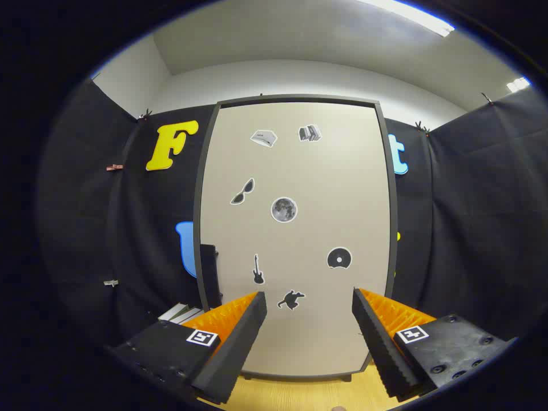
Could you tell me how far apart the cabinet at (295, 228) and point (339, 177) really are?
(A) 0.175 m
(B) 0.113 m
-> B
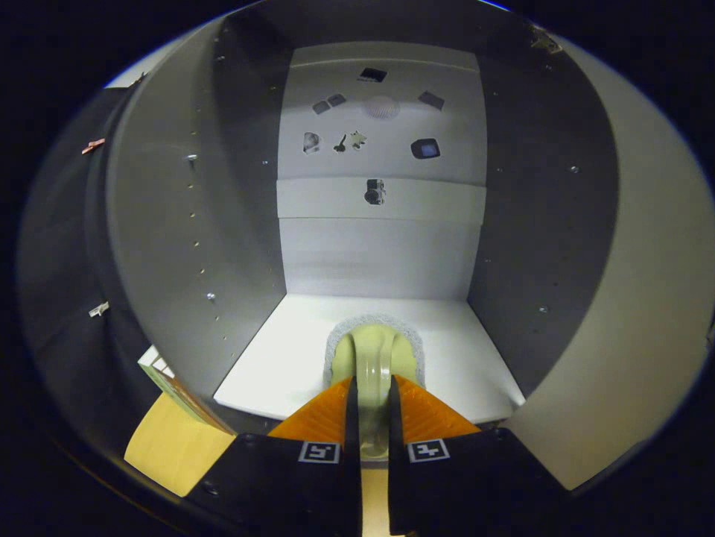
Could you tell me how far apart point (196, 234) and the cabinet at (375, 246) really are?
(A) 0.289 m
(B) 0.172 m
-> A
